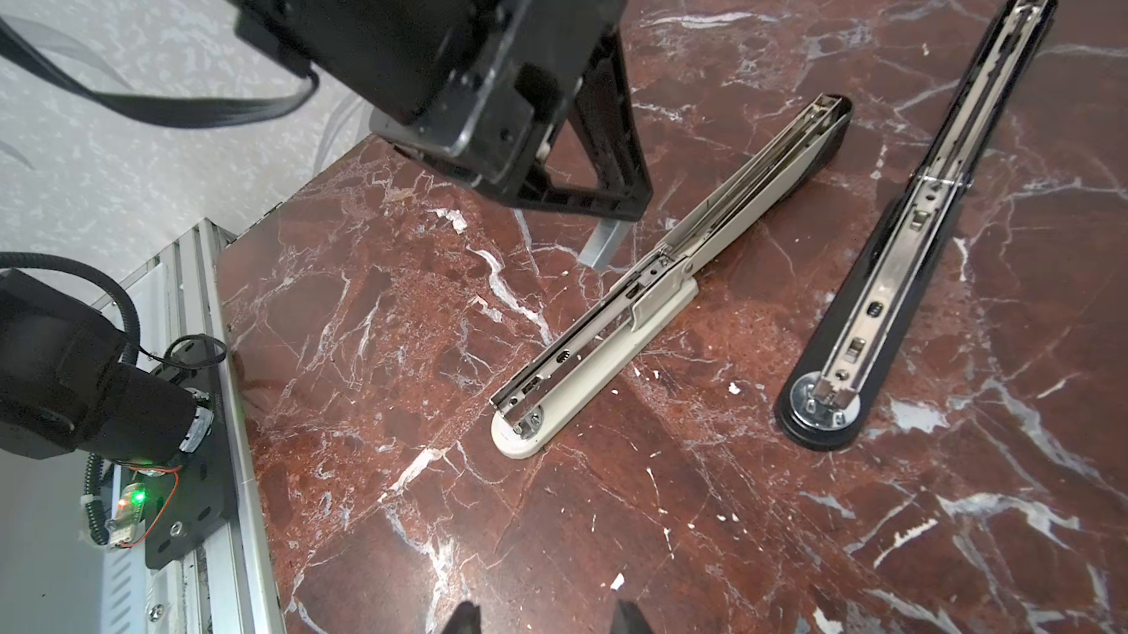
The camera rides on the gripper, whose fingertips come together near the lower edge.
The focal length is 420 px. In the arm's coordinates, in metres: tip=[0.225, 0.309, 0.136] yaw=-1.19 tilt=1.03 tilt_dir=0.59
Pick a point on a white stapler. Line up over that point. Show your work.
White stapler: pixel (605, 339)
Spot straight below the gripper: (624, 632)
Gap right in the picture ≈ 0.006 m, ignoring height (the point only appears left of the landing spot because of the viewpoint)
Gap up in the picture ≈ 0.142 m
Picture right, in the arm's axes = (cos(yaw), sin(yaw)) = (cos(-1.19), sin(-1.19)) = (0.372, -0.928)
Picture up, in the arm's axes = (-sin(yaw), cos(yaw)) = (0.928, 0.372)
Move = gap right × picture right + gap up × picture up = 0.006 × (0.372, -0.928) + 0.142 × (0.928, 0.372) = (0.134, 0.047) m
Goal = tip + move = (0.225, 0.309) + (0.134, 0.047) = (0.359, 0.356) m
Length of the move = √(0.134² + 0.047²) = 0.142 m
Lined up to begin with (within 0.02 m)? 0.142 ≥ 0.02, so no
